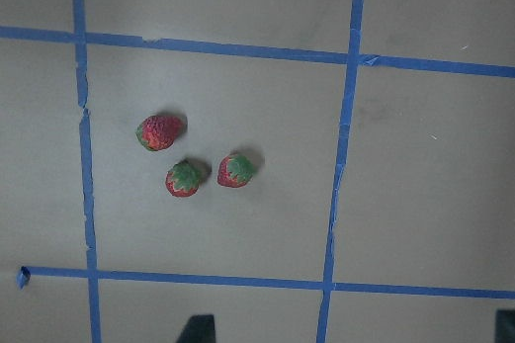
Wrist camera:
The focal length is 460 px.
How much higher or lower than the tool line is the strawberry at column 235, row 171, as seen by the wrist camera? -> Up by 1.8 cm
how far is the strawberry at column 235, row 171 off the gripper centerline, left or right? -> Left by 8.9 cm
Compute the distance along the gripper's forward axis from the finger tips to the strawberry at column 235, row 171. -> ~25.7 cm
